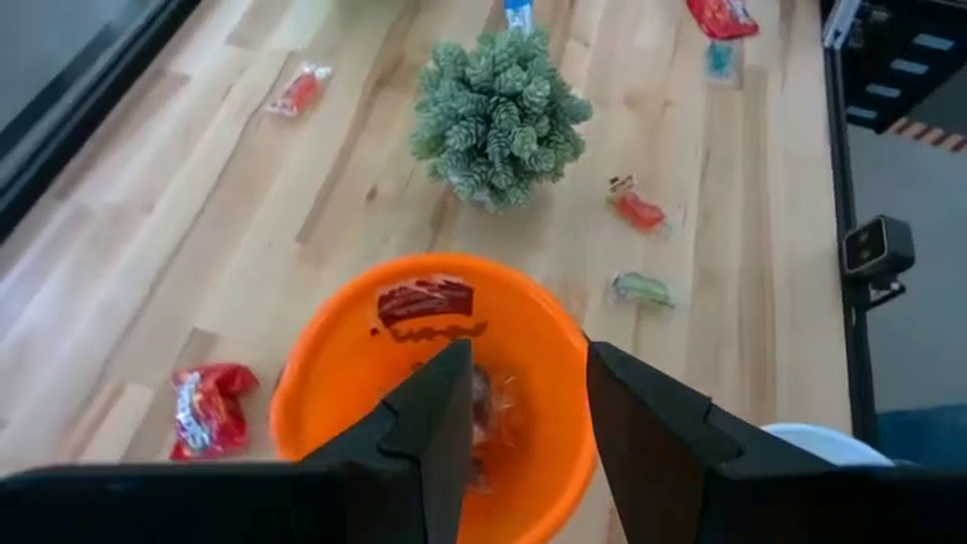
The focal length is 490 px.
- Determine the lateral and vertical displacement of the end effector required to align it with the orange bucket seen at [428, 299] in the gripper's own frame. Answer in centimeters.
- Left 4.9 cm, down 6.5 cm.
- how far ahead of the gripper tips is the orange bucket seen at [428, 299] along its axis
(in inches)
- 7.5 in.
